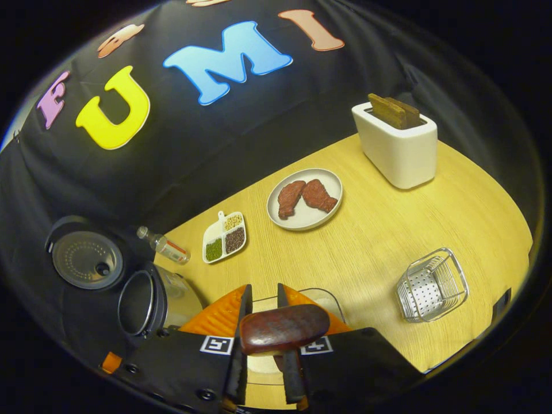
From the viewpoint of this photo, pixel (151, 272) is 31.5 cm away.
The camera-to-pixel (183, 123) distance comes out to 51.0 cm.
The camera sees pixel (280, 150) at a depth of 65.8 cm.
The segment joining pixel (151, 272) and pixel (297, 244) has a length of 33.9 cm.
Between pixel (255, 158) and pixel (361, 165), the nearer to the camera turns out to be pixel (361, 165).
